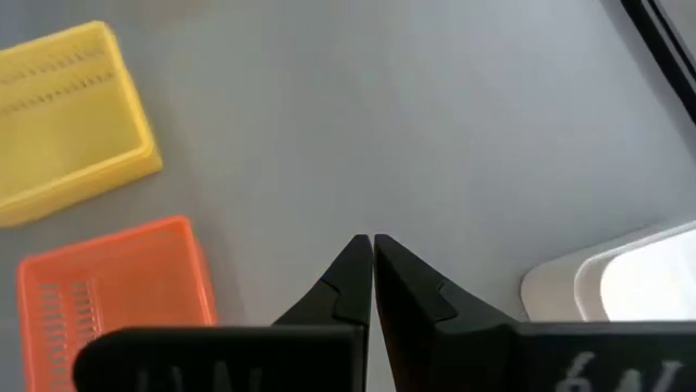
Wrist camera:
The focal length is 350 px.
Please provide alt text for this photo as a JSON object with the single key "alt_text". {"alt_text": "A black gripper above a grey surface, with plastic baskets on the left and a white container at the right edge."}
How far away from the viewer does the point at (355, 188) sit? 30.4 centimeters.
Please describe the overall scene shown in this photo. The photo looks down on a smooth grey surface, with a yellow plastic basket and an orange plastic basket on the left. A white container is partly visible at the right edge, and a black object crosses the upper right corner. The black jaws of a gripper extend into view from the bottom.
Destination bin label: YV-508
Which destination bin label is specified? The specified destination bin label is YV-508.
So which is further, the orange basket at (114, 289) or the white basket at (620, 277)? The orange basket.
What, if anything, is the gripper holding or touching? The gripper does not appear to be holding or touching anything.
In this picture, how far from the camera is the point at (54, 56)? 26.6 centimeters.
